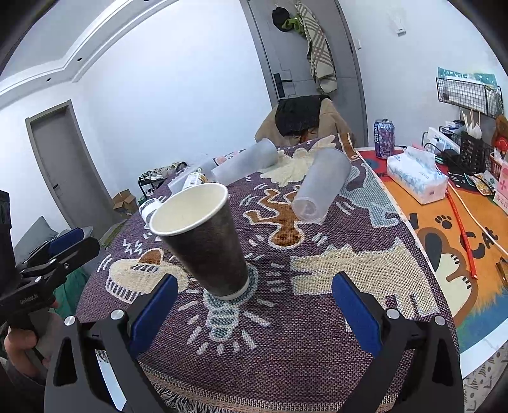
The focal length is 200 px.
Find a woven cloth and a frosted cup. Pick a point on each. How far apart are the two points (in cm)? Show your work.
Woven cloth: pixel (279, 347), depth ≈ 17.7 cm
Frosted cup: pixel (323, 182), depth ≈ 32.5 cm
Offset in the image plane ≈ 22.4 cm
Depth offset = 32.5 - 17.7 = 14.8 cm
Straight-line distance = √(offset in the image plane² + depth offset²) = √(22.4² + 14.8²) = 26.8 cm
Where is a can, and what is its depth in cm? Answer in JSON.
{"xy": [383, 128], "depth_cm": 41.2}
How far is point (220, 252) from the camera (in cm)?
19.2
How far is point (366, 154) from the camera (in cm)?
52.1
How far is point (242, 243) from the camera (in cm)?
33.4
